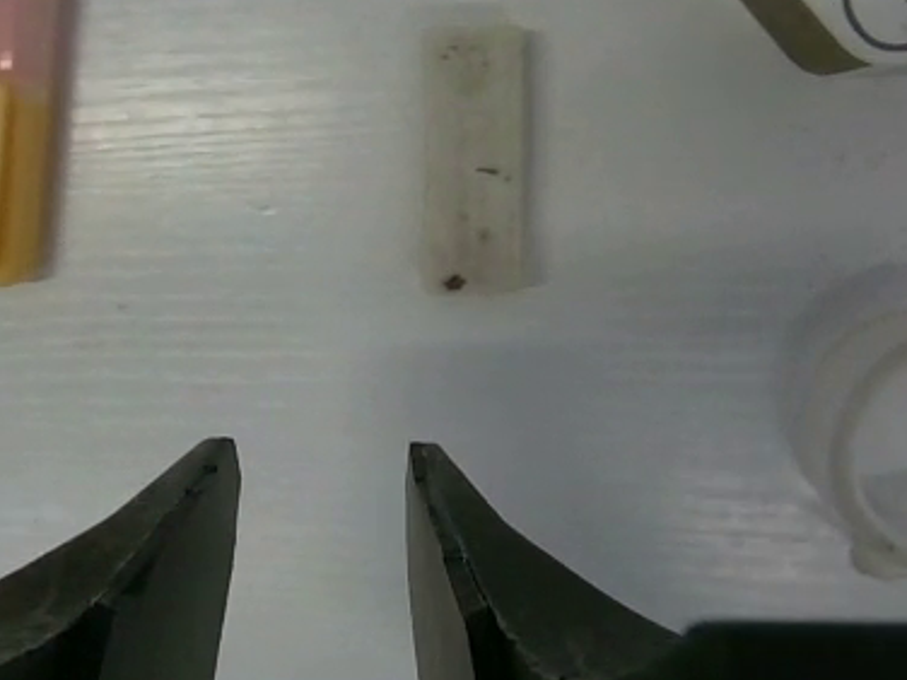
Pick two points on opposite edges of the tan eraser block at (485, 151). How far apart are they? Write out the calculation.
True size ~ 2.1 cm
Opposite edges: (423, 153), (529, 151)
Size in pixels = sqrt((529 - 423)**2 + (153 - 151)**2) = 106 px
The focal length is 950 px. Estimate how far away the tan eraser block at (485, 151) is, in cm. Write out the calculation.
Distance = focal length * true size / size in pixels = 950 * 2.1 / 106 = 18.8 cm
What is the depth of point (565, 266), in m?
0.205
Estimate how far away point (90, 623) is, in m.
0.078
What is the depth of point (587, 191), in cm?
20.1
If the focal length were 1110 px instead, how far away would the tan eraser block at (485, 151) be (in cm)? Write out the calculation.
Distance = focal length * true size / size in pixels = 1110 * 2.1 / 106 = 22.0 cm
